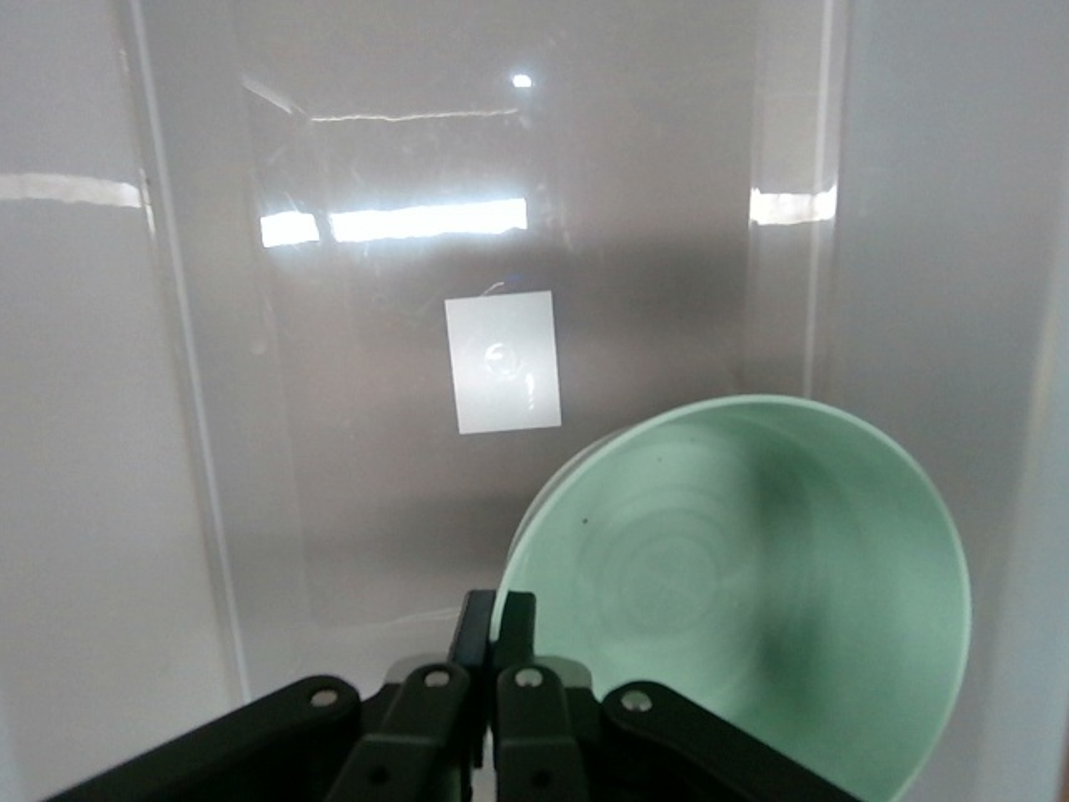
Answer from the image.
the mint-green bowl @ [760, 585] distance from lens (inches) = 8.1
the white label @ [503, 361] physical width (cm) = 3.6
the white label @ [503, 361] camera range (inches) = 8.7
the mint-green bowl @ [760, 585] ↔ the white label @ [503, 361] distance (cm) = 11.1
